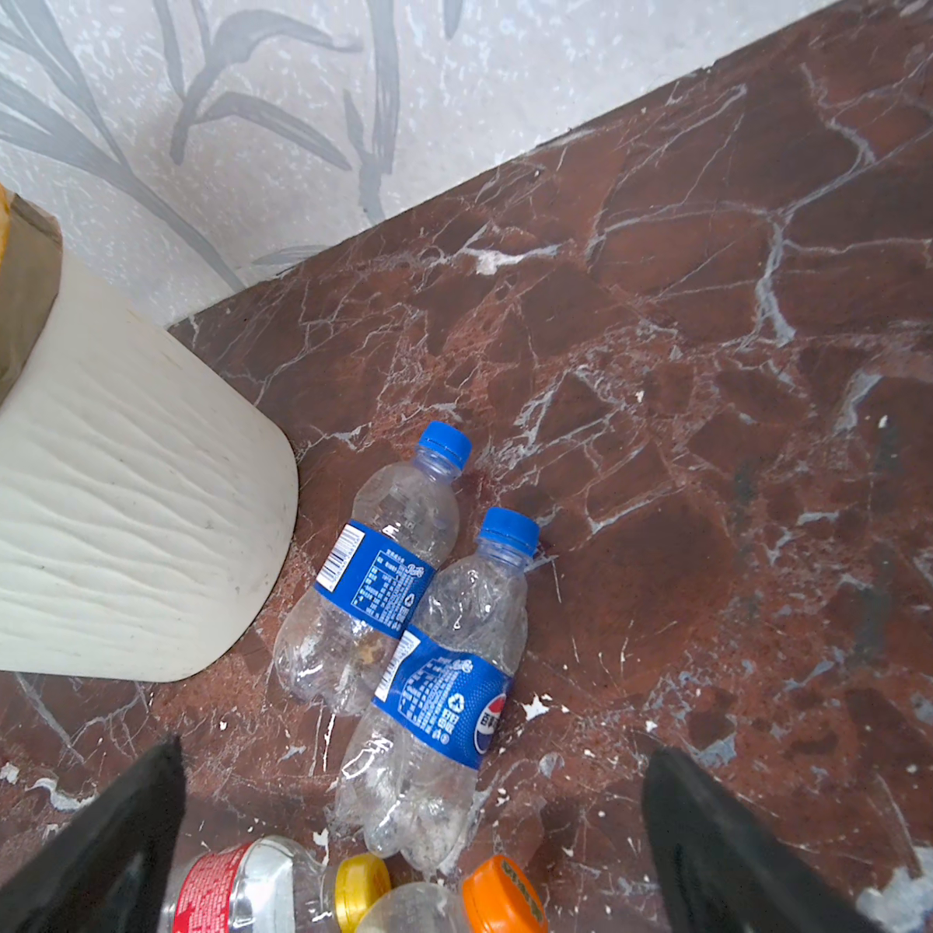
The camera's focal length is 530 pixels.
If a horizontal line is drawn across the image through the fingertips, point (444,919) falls below it.
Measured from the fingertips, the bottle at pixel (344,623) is 0.178 m away.
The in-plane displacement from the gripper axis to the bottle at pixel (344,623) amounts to 0.029 m left and 0.099 m down.
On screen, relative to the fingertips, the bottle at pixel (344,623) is higher.
